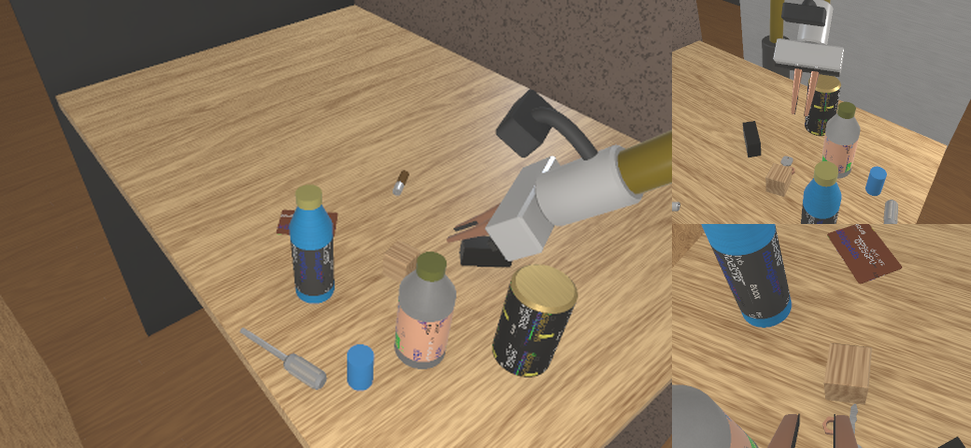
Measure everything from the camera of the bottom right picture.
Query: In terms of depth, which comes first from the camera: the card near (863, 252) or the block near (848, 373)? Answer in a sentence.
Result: Of the card near (863, 252) and the block near (848, 373), nearest the camera position is the block.
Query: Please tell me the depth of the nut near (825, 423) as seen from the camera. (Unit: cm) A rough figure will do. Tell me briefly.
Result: The camera depth at the nut near (825, 423) is 25cm.
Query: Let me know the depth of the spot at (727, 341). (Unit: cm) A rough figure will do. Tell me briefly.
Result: The spot at (727, 341) sits 31cm from the camera.
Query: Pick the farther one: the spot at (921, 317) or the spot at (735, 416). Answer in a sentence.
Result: Of the spot at (921, 317) and the spot at (735, 416), the more remote from the camera is the spot at (921, 317).
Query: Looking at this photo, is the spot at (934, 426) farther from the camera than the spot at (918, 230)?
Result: no
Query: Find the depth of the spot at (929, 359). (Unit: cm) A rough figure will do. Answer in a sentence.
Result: Along the camera's viewing axis, the spot at (929, 359) is 29cm out.
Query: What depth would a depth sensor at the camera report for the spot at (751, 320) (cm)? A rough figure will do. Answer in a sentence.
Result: The range from the camera to the spot at (751, 320) is 31cm.
